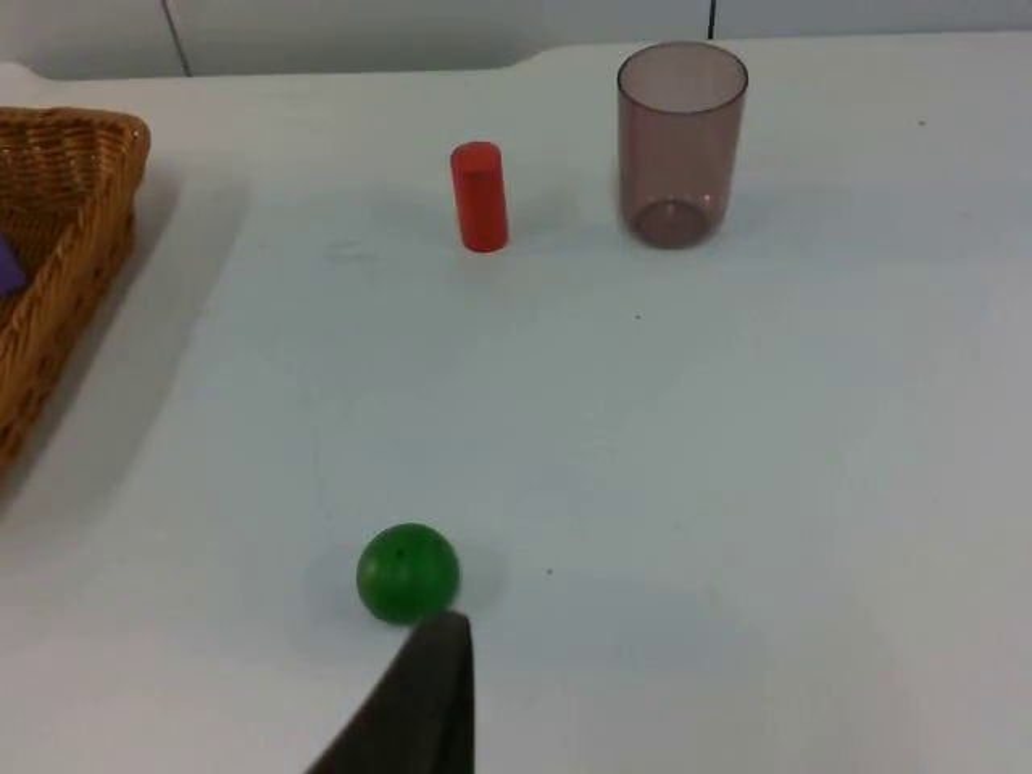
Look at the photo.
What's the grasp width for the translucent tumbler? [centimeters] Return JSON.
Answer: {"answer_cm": 6.4}
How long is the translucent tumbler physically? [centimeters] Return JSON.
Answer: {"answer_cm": 11.1}
